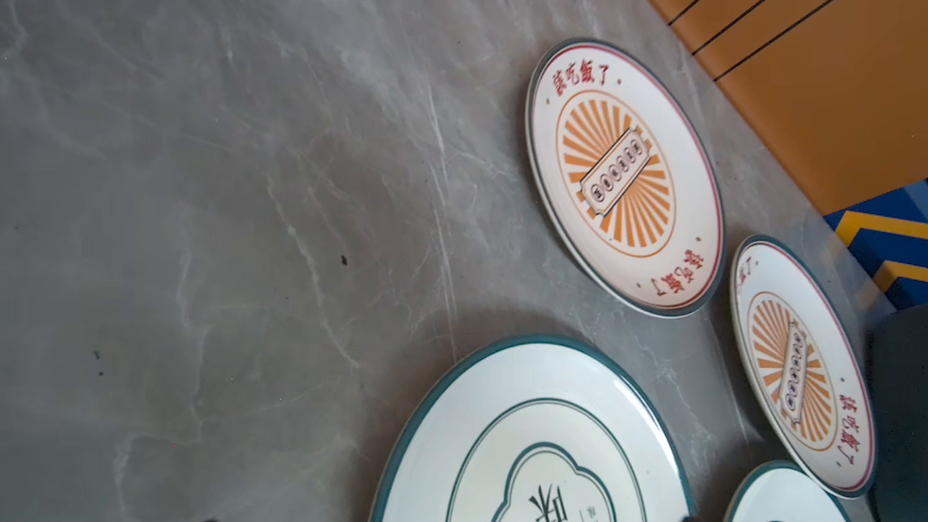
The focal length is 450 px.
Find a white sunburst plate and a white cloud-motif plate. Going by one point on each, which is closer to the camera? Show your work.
White sunburst plate: pixel (623, 170), depth ≈ 30.9 cm
White cloud-motif plate: pixel (528, 512), depth ≈ 20.5 cm
Comparison: 20.5 < 30.9
Answer: white cloud-motif plate
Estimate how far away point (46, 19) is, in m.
0.165
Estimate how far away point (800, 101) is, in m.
0.448
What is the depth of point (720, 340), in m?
0.325
